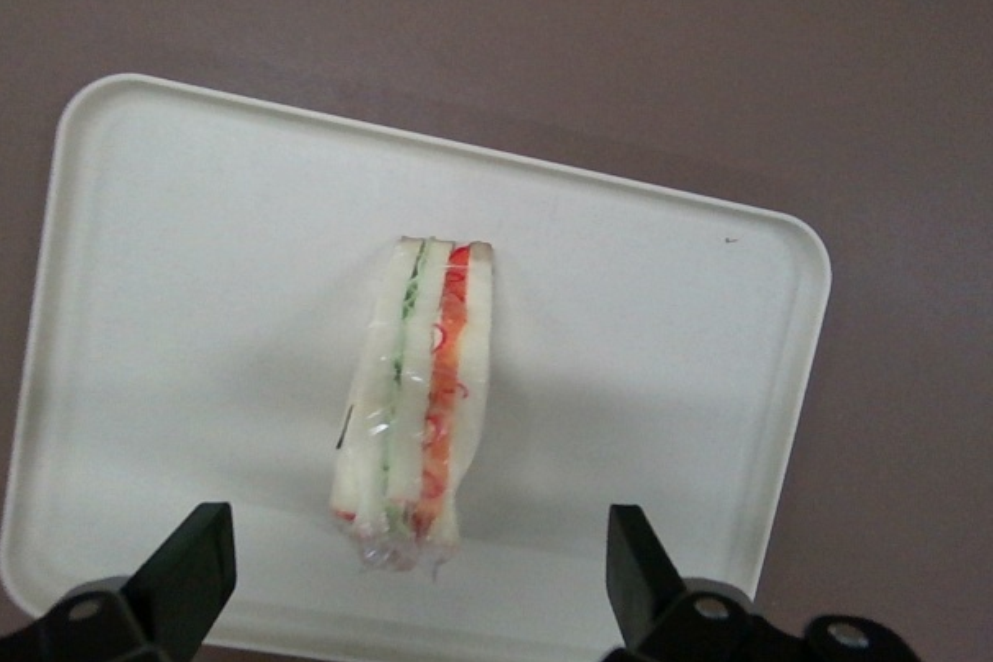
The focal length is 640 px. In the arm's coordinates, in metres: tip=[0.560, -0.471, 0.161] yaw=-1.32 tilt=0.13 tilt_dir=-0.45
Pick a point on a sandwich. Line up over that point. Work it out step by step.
Sandwich: pixel (412, 400)
Going straight down, the gripper lands at: (423, 429)
Error right in the image ≈ -0.004 m
Error up in the image ≈ 0.011 m
Image right, in the arm's axes = (cos(yaw), sin(yaw)) = (cos(-1.32), sin(-1.32)) = (0.248, -0.969)
Image up, in the arm's axes = (-sin(yaw), cos(yaw)) = (0.969, 0.248)
Move = error right * image right + error up * image up = -0.004 * (0.248, -0.969) + 0.011 * (0.969, 0.248) = (0.010, 0.007) m
New position = tip + move = (0.560, -0.471) + (0.010, 0.007) = (0.570, -0.464) m
Length of the move = sqrt(0.010^2 + 0.007^2) = 0.012 m
Already lined up (within 0.02 m)? 0.012 < 0.02, so yes
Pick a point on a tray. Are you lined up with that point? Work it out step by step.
Tray: pixel (159, 236)
Going straight down, the gripper lands at: (423, 429)
Error right in the image ≈ -0.123 m
Error up in the image ≈ 0.079 m
Image right, in the arm's axes = (cos(yaw), sin(yaw)) = (cos(-1.32), sin(-1.32)) = (0.248, -0.969)
Image up, in the arm's axes = (-sin(yaw), cos(yaw)) = (0.969, 0.248)
Move = error right * image right + error up * image up = -0.123 * (0.248, -0.969) + 0.079 * (0.969, 0.248) = (0.046, 0.139) m
New position = tip + move = (0.560, -0.471) + (0.046, 0.139) = (0.606, -0.332) m
Length of the move = sqrt(0.046^2 + 0.139^2) = 0.146 m
Lined up (within 0.02 m)? 0.146 >= 0.02, so no
